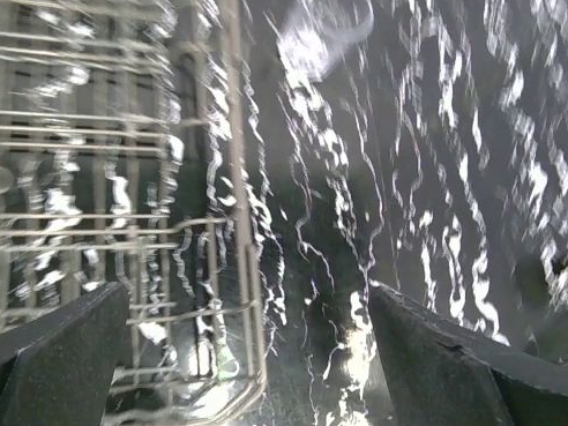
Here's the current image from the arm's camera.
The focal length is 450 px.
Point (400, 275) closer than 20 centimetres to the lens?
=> No
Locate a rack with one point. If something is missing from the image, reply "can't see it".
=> (57, 132)
